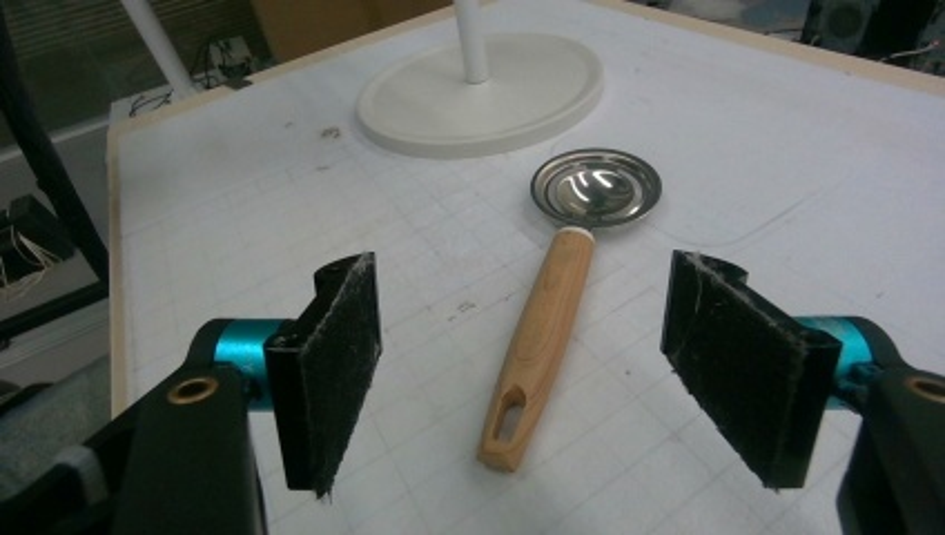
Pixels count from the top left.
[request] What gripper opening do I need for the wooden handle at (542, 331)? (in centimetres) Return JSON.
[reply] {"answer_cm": 2.0}
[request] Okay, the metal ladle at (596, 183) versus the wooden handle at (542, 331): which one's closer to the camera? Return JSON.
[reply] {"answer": "wooden handle"}
